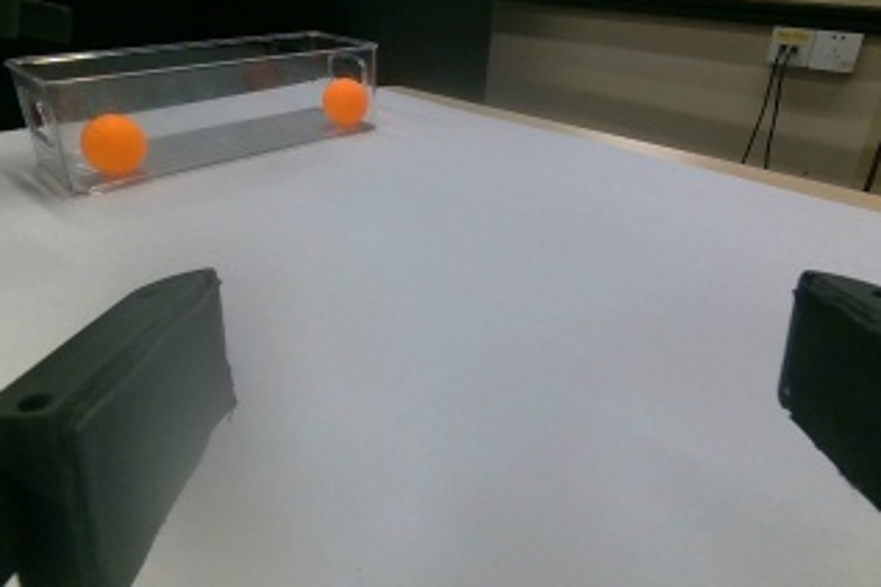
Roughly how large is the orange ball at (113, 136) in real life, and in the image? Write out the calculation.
Real span: about 3.8 cm
Edges: (113, 115), (113, 173)
Span in the image = 173 - 115 = 58 px
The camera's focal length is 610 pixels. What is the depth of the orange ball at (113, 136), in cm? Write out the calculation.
Distance = focal length * real span / span in the image = 610 * 3.8 / 58 = 40.0 cm
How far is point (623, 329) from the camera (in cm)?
26.2
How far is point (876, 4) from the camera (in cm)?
117.8
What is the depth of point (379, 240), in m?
0.338
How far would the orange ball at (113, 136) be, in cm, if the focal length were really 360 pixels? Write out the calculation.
Distance = focal length * real span / span in the image = 360 * 3.8 / 58 = 23.6 cm
